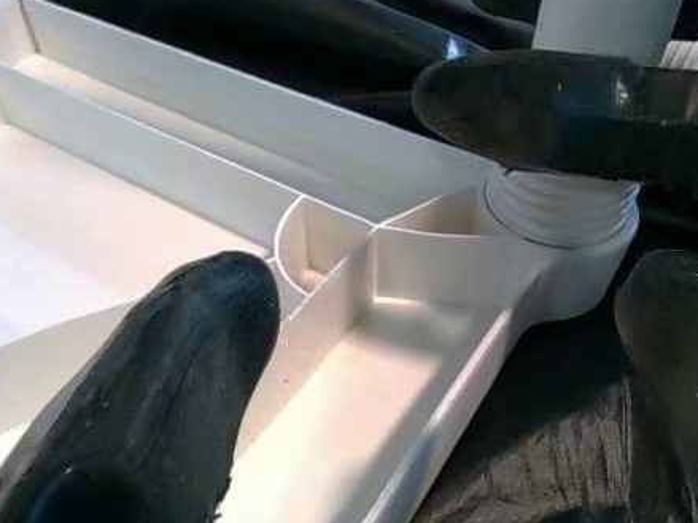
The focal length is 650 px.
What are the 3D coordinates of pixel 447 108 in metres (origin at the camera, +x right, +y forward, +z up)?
(0.023, 0.150, 0.036)

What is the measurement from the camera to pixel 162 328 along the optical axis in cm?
7.3

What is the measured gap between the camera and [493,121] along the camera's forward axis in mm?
144

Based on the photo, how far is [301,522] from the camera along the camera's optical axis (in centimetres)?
16.7

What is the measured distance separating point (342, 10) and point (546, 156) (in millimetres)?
181

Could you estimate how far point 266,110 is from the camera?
25.6 centimetres

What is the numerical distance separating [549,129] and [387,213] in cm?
11.5

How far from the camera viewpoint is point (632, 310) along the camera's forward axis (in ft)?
0.315

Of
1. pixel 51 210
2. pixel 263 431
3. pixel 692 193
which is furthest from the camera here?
pixel 51 210

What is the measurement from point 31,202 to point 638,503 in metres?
0.237

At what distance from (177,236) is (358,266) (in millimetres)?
76

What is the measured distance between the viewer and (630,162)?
134 millimetres

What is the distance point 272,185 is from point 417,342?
0.238 ft

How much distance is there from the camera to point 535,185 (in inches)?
7.28

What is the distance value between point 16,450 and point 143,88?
0.841 ft

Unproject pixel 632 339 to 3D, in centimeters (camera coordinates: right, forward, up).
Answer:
(4.4, 9.7, -1.2)

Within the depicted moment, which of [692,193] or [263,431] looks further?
[263,431]

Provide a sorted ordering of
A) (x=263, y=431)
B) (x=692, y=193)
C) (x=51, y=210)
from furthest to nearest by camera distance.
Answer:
(x=51, y=210) → (x=263, y=431) → (x=692, y=193)

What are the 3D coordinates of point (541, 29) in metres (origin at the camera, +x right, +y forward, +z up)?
(0.050, 0.163, 0.060)

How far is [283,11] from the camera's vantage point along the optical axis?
302 millimetres

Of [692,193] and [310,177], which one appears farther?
[310,177]

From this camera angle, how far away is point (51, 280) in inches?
9.06

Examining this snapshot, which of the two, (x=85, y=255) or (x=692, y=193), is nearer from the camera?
(x=692, y=193)
